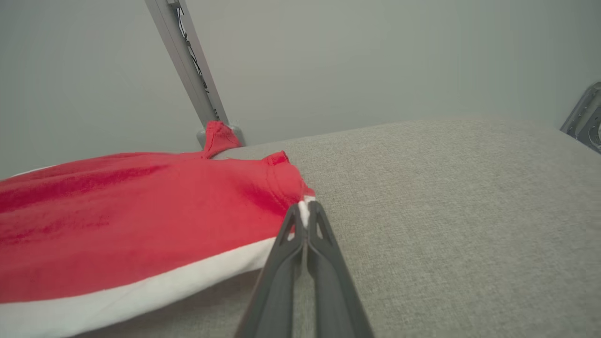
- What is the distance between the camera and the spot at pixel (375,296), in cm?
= 13.3
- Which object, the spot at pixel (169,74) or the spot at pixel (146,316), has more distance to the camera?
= spot at pixel (169,74)
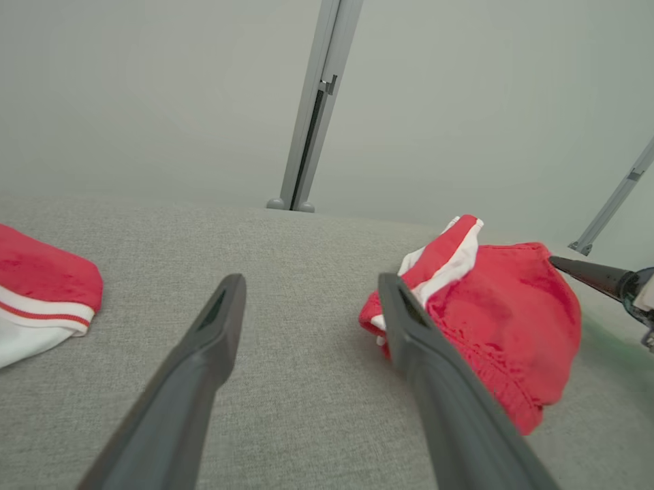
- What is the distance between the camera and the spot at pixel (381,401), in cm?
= 19.6
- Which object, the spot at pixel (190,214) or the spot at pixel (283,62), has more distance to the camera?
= spot at pixel (283,62)
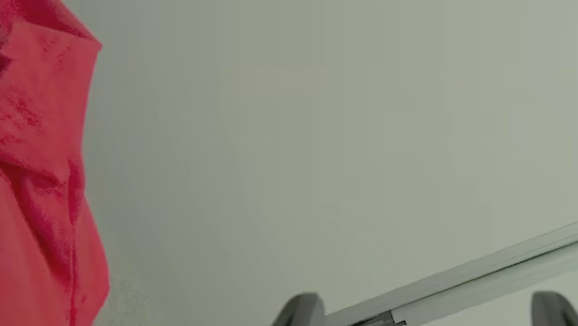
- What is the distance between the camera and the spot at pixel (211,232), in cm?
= 74.5
